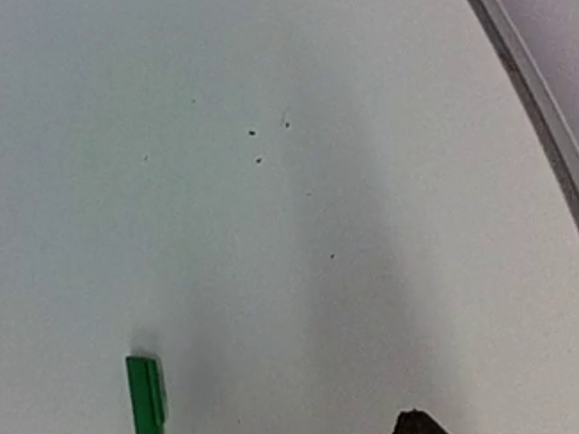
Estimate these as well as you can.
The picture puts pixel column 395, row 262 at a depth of 30 cm.
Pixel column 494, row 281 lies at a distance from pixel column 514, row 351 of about 4 cm.
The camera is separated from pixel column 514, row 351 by 27 cm.
